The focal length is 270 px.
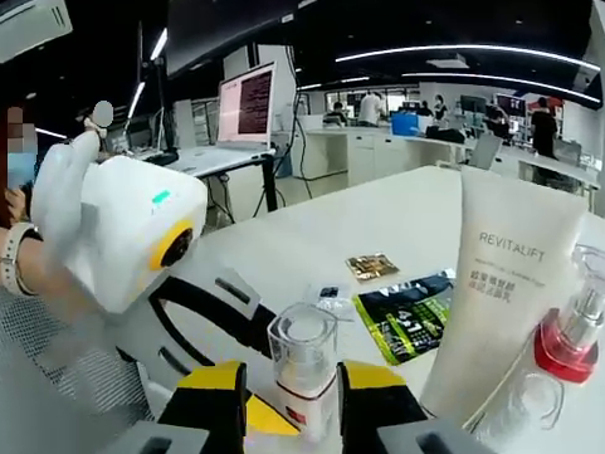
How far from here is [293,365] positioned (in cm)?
12.0

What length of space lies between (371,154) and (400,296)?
2712 millimetres

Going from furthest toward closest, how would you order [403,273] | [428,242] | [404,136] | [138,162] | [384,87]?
1. [384,87]
2. [404,136]
3. [428,242]
4. [403,273]
5. [138,162]

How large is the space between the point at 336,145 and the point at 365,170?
1.044 meters

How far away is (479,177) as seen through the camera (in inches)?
3.68

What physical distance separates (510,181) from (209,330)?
1.000 ft

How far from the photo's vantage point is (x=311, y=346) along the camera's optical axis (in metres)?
0.115

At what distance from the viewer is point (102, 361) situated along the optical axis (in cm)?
21.0

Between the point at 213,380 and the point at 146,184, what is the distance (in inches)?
3.25

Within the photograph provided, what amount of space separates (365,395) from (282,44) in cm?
545.0

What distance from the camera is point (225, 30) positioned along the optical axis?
1.705ft

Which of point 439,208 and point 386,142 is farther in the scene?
point 386,142

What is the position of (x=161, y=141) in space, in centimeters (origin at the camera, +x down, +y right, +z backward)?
(-49.6, -78.3, -129.3)

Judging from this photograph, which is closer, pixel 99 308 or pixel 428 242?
pixel 99 308

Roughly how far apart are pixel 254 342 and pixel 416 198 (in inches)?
24.09

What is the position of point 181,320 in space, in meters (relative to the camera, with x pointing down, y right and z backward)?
(0.114, -0.150, -0.291)

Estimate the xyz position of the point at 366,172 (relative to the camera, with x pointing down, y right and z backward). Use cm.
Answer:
(-61.7, 72.5, -291.0)

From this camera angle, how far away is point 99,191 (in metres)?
0.083

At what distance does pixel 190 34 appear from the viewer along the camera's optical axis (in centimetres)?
60.6

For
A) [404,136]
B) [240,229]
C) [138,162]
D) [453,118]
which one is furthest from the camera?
[453,118]

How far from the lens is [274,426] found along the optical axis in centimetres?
12.5

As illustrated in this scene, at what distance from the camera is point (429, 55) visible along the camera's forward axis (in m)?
4.218

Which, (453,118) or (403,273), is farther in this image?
(453,118)
